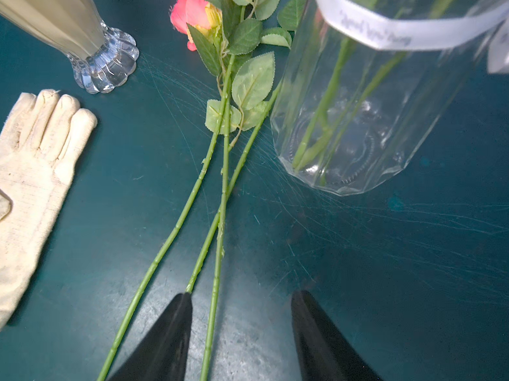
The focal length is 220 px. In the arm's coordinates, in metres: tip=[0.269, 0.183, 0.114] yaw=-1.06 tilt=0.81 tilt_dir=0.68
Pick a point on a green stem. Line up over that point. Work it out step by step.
Green stem: at (244, 157)
Spot straight below the gripper: (258, 288)
Offset right in the picture ≈ -0.011 m
Offset up in the picture ≈ 0.117 m
Picture right, in the arm's axes = (cos(yaw), sin(yaw)) = (cos(-1.06), sin(-1.06)) = (0.489, -0.872)
Picture up, in the arm's axes = (-sin(yaw), cos(yaw)) = (0.872, 0.489)
Move = offset right × picture right + offset up × picture up = -0.011 × (0.489, -0.872) + 0.117 × (0.872, 0.489) = (0.097, 0.067) m
Target = tip + move = (0.269, 0.183) + (0.097, 0.067) = (0.366, 0.250) m
Length of the move = √(0.097² + 0.067²) = 0.118 m
Lined up already (within 0.02 m)? 0.118 ≥ 0.02, so no
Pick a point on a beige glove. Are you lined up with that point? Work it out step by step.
Beige glove: at (0, 222)
Spot straight below the gripper: (258, 288)
Offset right in the picture ≈ -0.298 m
Offset up in the picture ≈ 0.061 m
Picture right, in the arm's axes = (cos(yaw), sin(yaw)) = (cos(-1.06), sin(-1.06)) = (0.489, -0.872)
Picture up, in the arm's axes = (-sin(yaw), cos(yaw)) = (0.872, 0.489)
Move = offset right × picture right + offset up × picture up = -0.298 × (0.489, -0.872) + 0.061 × (0.872, 0.489) = (-0.093, 0.290) m
Target = tip + move = (0.269, 0.183) + (-0.093, 0.290) = (0.176, 0.473) m
Length of the move = √((-0.093)² + 0.290²) = 0.305 m
Lined up (within 0.02 m)? 0.305 ≥ 0.02, so no
